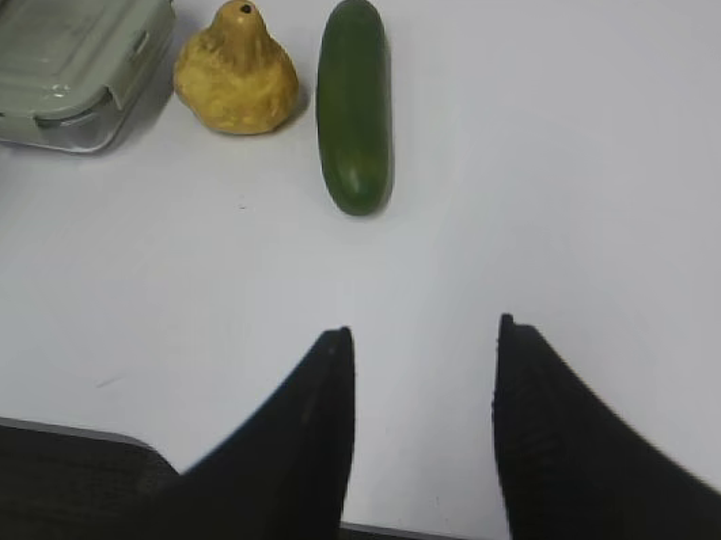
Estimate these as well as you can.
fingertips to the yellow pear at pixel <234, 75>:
31.3 centimetres
